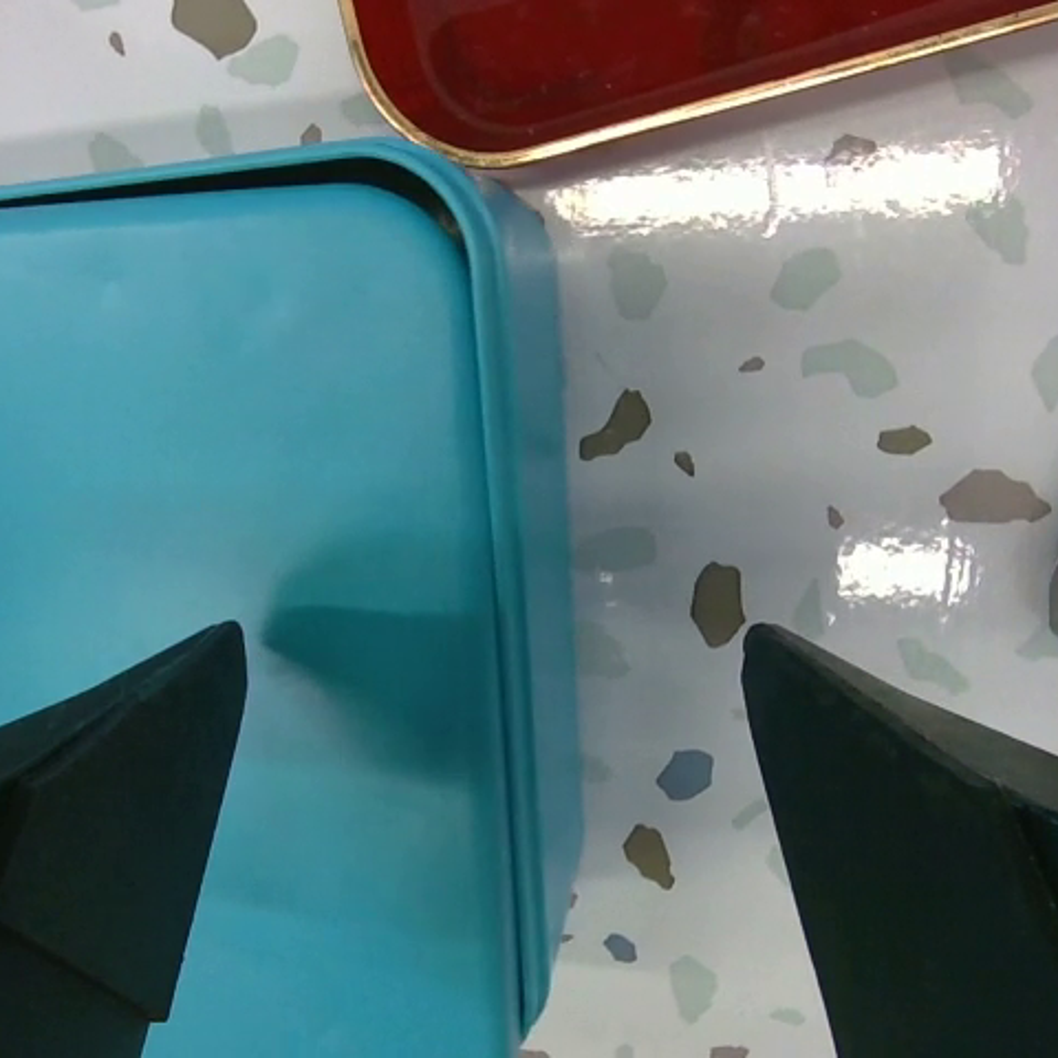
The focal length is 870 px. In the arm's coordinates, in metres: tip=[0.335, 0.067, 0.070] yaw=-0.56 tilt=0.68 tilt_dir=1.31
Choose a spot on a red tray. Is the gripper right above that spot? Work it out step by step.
Red tray: at (499, 82)
Spot straight below the gripper: (492, 646)
Gap right in the picture ≈ -0.012 m
Gap up in the picture ≈ 0.104 m
Picture right, in the arm's axes = (cos(yaw), sin(yaw)) = (cos(-0.56), sin(-0.56)) = (0.847, -0.531)
Picture up, in the arm's axes = (-sin(yaw), cos(yaw)) = (0.531, 0.847)
Move = gap right * picture right + gap up * picture up = -0.012 * (0.847, -0.531) + 0.104 * (0.531, 0.847) = (0.045, 0.094) m
New position = tip + move = (0.335, 0.067) + (0.045, 0.094) = (0.380, 0.161) m
Distance to move = sqrt(0.045^2 + 0.094^2) = 0.104 m
Lined up (within 0.02 m)? 0.104 >= 0.02, so no
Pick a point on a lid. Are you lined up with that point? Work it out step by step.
Lid: at (93, 424)
Spot straight below the gripper: (492, 646)
Gap right in the picture ≈ -0.067 m
Gap up in the picture ≈ 0.038 m
Picture right, in the arm's axes = (cos(yaw), sin(yaw)) = (cos(-0.56), sin(-0.56)) = (0.847, -0.531)
Picture up, in the arm's axes = (-sin(yaw), cos(yaw)) = (0.531, 0.847)
Move = gap right * picture right + gap up * picture up = -0.067 * (0.847, -0.531) + 0.038 * (0.531, 0.847) = (-0.037, 0.068) m
New position = tip + move = (0.335, 0.067) + (-0.037, 0.068) = (0.298, 0.135) m
Distance to move = sqrt((-0.037)^2 + 0.068^2) = 0.077 m
Lined up (within 0.02 m)? 0.077 >= 0.02, so no
